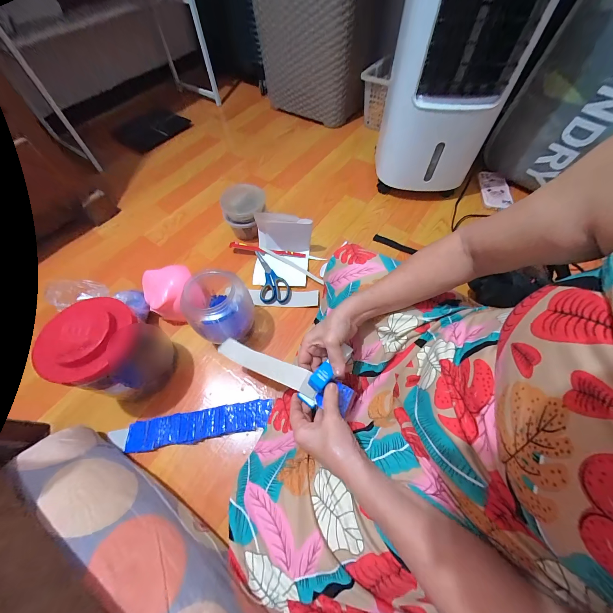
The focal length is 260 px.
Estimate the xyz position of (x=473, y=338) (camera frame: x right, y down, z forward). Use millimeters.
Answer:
(213, 41, 329)

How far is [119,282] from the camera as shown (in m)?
0.744

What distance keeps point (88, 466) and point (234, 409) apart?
0.217 metres

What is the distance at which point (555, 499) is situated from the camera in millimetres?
180

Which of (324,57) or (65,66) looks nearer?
(324,57)

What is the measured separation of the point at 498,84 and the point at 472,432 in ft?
2.213

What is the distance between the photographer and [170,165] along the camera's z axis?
92.6cm

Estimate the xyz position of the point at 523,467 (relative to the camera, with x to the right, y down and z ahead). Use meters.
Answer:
(0.170, 0.126, 0.202)

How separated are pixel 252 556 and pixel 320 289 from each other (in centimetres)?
47.9

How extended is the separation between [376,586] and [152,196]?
1.032 m

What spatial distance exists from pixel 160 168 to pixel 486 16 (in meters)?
0.936

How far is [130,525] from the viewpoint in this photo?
1.117 ft

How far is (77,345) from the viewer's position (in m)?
0.378

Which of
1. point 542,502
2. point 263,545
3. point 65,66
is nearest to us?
point 542,502

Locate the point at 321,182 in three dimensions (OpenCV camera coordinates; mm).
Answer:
(45, -381, 791)

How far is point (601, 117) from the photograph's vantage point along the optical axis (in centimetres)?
55.8

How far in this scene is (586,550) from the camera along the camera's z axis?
0.546 ft

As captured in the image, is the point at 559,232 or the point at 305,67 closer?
the point at 559,232

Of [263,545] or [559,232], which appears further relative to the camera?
[263,545]

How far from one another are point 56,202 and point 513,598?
1204 mm

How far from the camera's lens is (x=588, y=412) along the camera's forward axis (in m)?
0.172

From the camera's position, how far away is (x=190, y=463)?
46.6cm

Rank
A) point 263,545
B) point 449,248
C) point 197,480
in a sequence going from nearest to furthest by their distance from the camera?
point 263,545
point 449,248
point 197,480
